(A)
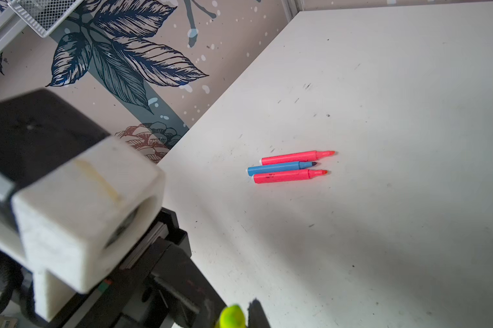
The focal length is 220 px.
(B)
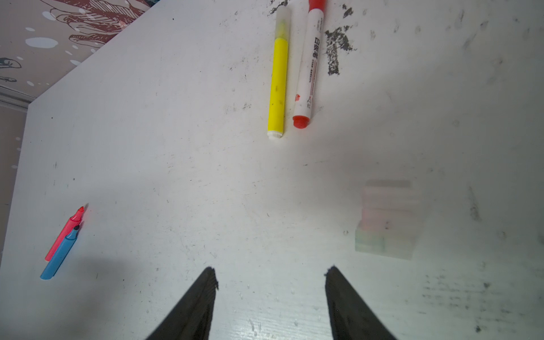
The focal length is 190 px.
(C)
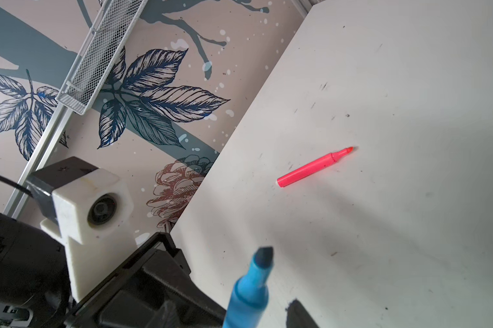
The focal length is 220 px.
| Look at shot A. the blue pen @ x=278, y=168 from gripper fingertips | 0.29 meters |
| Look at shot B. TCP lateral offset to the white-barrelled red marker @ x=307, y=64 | 0.04 meters to the right |
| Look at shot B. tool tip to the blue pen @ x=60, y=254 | 0.44 meters |
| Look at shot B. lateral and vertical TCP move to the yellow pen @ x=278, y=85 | 0.01 meters to the right and 0.07 meters up |
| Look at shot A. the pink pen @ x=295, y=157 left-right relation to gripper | Right |
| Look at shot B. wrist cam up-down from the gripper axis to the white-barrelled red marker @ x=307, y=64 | 0.09 meters up |
